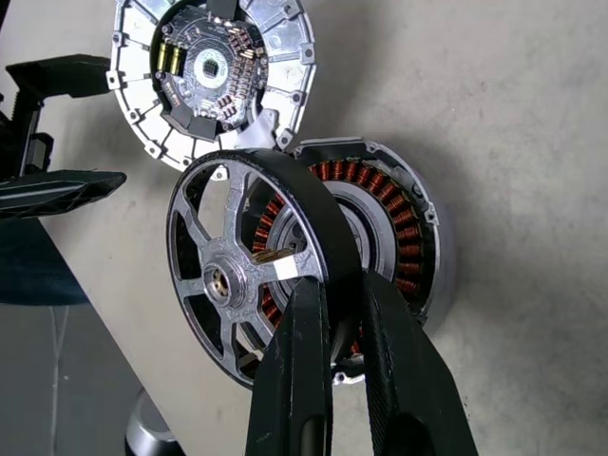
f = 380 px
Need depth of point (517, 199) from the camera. 125 millimeters
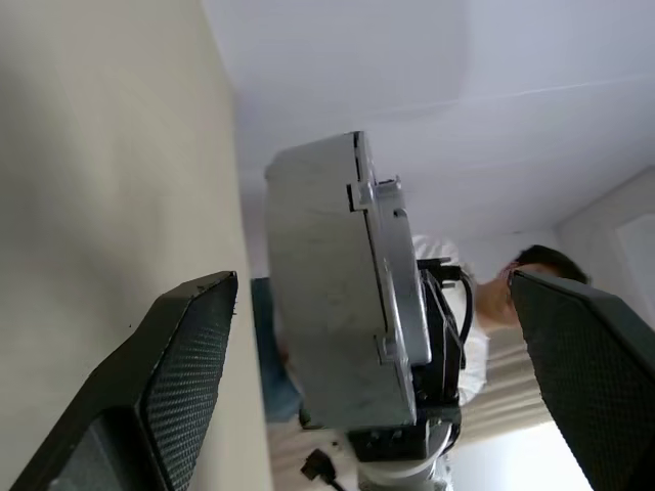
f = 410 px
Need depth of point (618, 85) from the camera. 833 millimeters
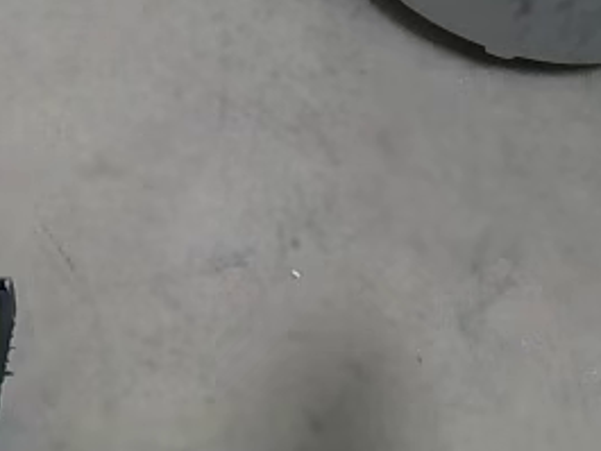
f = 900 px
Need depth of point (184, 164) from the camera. 136 millimeters
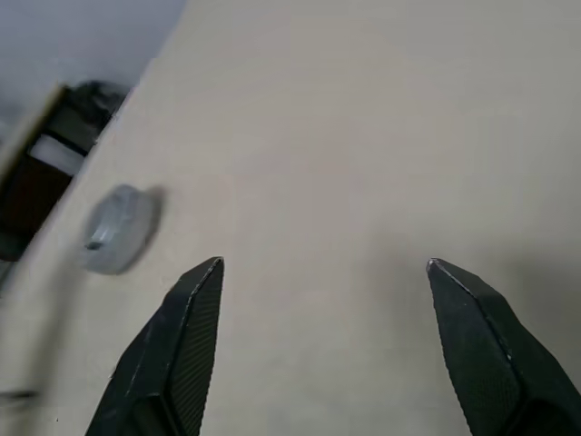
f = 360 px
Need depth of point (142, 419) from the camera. 59 millimeters
